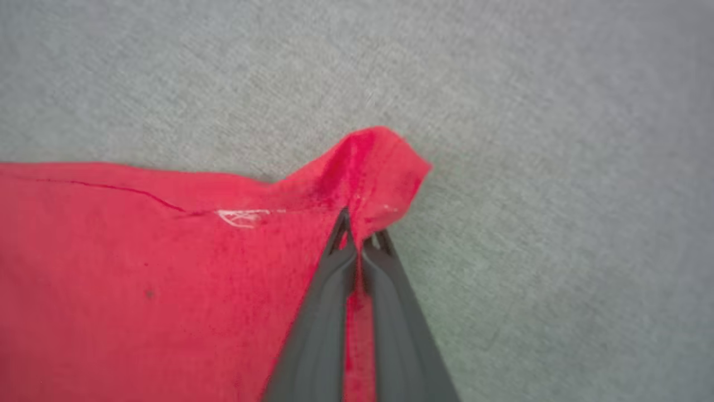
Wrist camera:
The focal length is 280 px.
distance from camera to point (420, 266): 0.114 m.
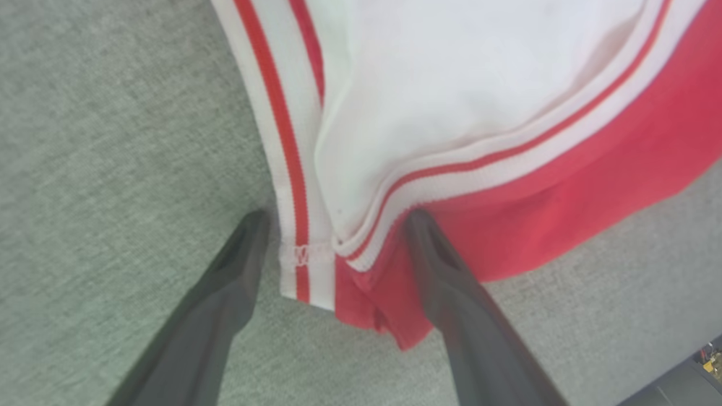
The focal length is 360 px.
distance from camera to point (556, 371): 0.145 m.
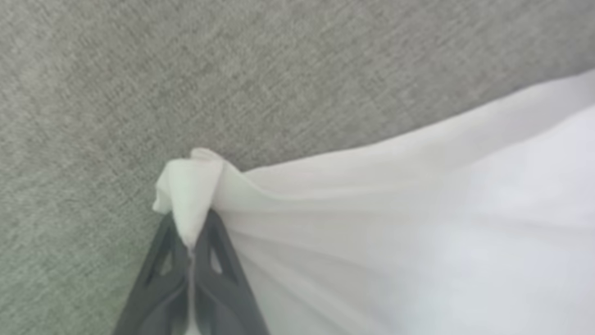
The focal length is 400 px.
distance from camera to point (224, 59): 0.095 m.
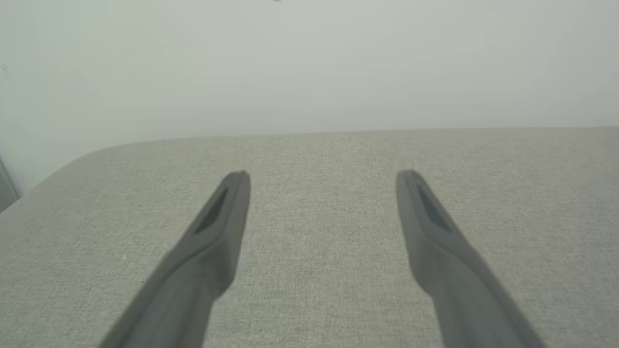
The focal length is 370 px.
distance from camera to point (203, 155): 0.480 m.
